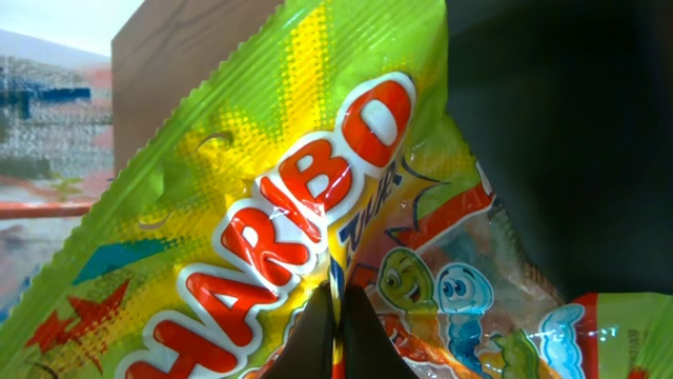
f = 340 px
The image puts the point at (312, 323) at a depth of 7.1 centimeters.
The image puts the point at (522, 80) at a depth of 21.1 centimeters.
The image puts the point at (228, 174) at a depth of 9.3 centimeters.
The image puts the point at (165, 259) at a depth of 9.4 centimeters.
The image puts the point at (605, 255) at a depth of 18.4 centimeters.
